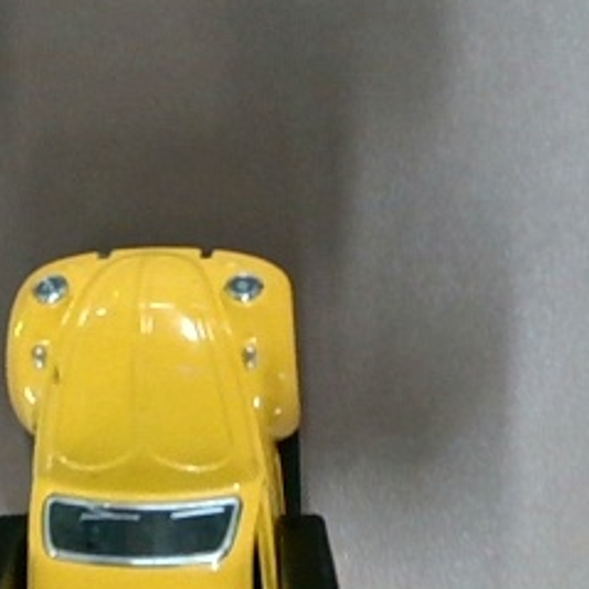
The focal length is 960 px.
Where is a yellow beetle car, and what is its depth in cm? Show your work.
Pixel: (151, 358)
Endpoints: (30, 524), (274, 524)
Size in pixels = 274 - 30 = 244 px
True size ~ 3.3 cm
Distance = focal length * true size / size in pixels = 960 * 3.3 / 244 = 13.0 cm
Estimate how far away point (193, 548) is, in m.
0.12
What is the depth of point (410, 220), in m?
0.16
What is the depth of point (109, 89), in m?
0.16
